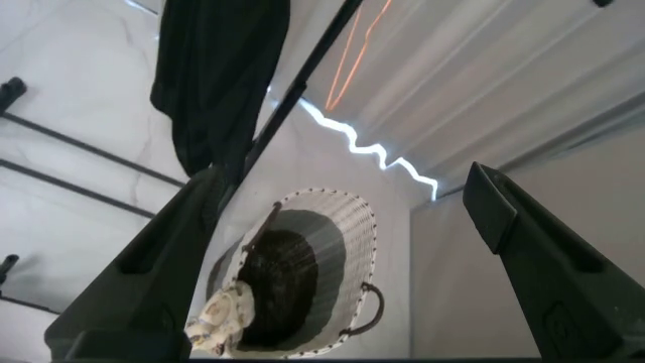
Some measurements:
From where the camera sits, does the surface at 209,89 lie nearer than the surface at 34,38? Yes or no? yes
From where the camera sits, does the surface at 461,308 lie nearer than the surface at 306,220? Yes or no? no
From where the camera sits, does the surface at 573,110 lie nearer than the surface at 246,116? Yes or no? no
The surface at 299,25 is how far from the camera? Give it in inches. approx. 47.2 inches
